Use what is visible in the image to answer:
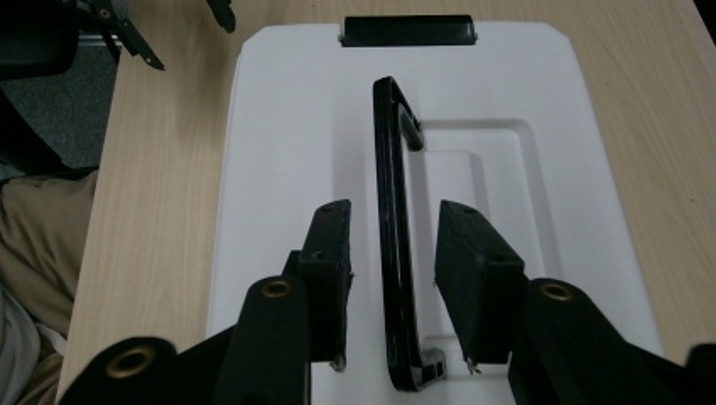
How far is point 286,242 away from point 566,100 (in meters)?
0.160

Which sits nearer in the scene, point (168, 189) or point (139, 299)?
point (139, 299)

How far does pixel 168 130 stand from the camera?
33.1 centimetres

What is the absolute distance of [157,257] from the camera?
29.4 centimetres

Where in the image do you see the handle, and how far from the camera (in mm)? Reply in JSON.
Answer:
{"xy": [389, 210], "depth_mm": 121}

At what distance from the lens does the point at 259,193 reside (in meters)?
0.169

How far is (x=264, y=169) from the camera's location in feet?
0.569

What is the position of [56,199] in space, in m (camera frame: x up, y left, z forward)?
(0.004, 0.314, 0.381)

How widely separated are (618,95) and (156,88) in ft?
1.455

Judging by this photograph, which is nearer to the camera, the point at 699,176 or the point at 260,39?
the point at 260,39

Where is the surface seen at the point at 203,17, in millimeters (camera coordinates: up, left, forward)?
(191, 157, 374)

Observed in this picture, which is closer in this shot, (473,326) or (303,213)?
(473,326)

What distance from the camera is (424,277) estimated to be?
153mm

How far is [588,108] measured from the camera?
7.46 inches

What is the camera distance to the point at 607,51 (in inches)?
14.51

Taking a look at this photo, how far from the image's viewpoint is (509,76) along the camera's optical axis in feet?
0.631

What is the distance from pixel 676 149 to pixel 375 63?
31.6cm

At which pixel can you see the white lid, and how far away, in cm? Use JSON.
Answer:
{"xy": [287, 127], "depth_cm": 18.0}

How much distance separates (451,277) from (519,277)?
21 millimetres
